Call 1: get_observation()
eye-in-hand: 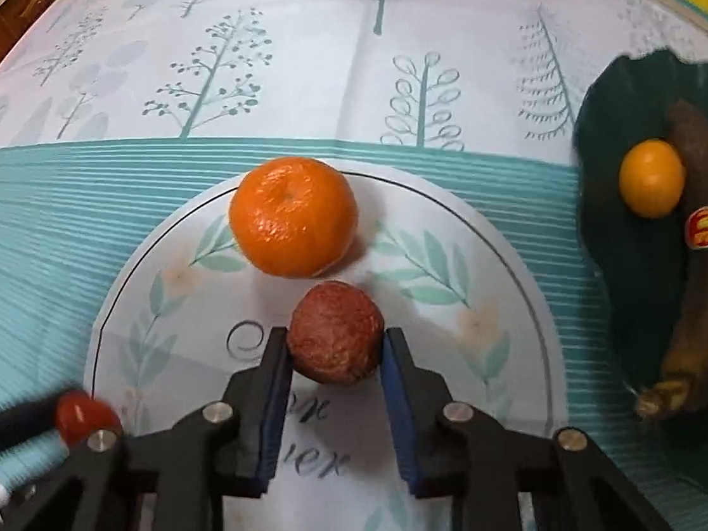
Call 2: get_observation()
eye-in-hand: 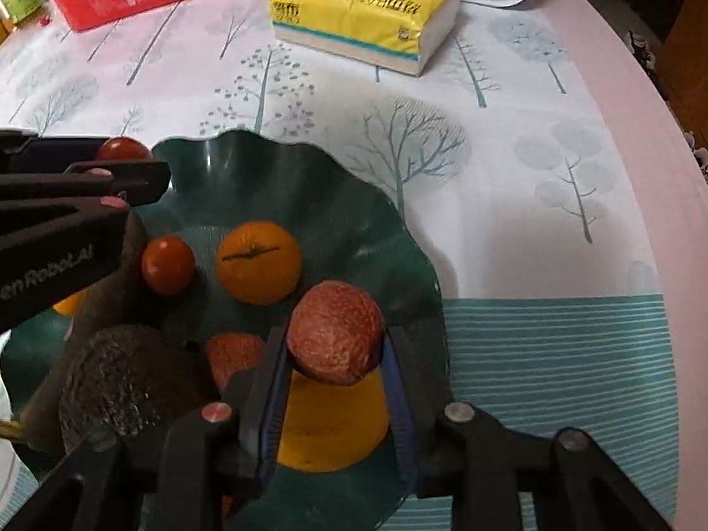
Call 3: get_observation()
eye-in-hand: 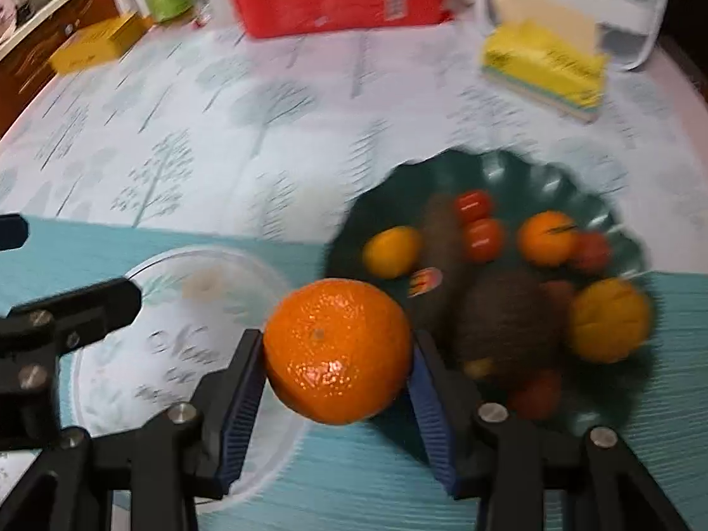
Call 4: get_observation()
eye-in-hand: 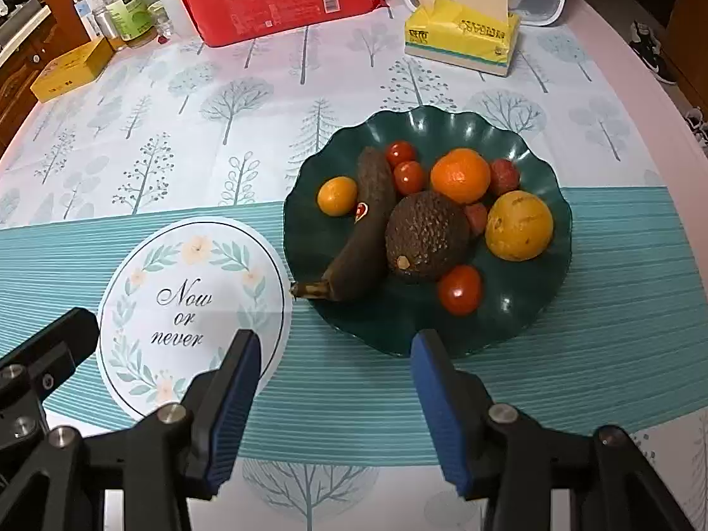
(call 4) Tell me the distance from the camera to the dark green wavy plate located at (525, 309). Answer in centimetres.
24.9 cm

